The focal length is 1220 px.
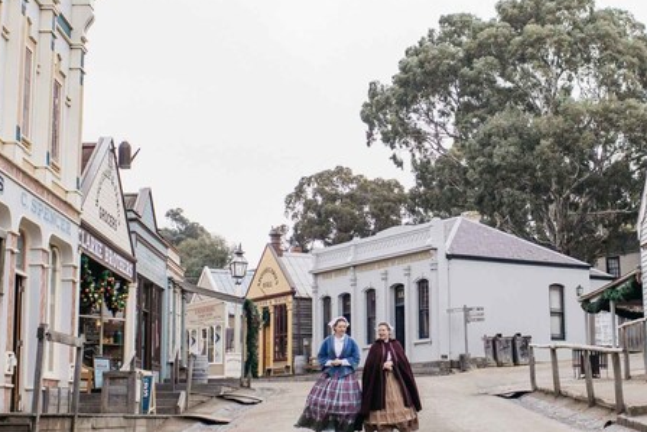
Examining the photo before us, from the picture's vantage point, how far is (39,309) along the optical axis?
19447 millimetres

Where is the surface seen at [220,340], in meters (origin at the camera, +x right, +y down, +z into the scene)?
(-4.43, 5.34, 52.66)

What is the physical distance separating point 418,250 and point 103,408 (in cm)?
2529

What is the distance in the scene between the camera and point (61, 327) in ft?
67.9

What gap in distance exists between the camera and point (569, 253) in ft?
168

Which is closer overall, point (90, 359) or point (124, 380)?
point (124, 380)

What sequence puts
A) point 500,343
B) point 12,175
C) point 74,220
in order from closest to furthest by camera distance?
point 12,175 < point 74,220 < point 500,343

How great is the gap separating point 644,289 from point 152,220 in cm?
1262

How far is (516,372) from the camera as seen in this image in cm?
3480

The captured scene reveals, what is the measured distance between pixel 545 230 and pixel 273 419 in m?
32.7

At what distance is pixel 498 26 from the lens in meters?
51.4

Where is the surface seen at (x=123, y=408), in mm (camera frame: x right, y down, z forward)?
(-3243, 3122, 19966)

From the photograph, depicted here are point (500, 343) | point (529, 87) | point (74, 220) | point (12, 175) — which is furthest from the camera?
point (529, 87)

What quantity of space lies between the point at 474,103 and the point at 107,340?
2856 centimetres

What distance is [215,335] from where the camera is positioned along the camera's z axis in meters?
53.1

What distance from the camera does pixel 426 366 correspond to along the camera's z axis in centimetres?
4075

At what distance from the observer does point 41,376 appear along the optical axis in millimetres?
13592

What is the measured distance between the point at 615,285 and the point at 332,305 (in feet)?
63.5

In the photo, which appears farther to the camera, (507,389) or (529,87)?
(529,87)

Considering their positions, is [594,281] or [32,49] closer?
[32,49]

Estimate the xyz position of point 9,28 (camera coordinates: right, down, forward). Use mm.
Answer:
(-4588, -2747, 18061)

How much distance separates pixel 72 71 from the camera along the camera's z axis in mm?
22029

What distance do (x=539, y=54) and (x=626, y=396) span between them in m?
32.7
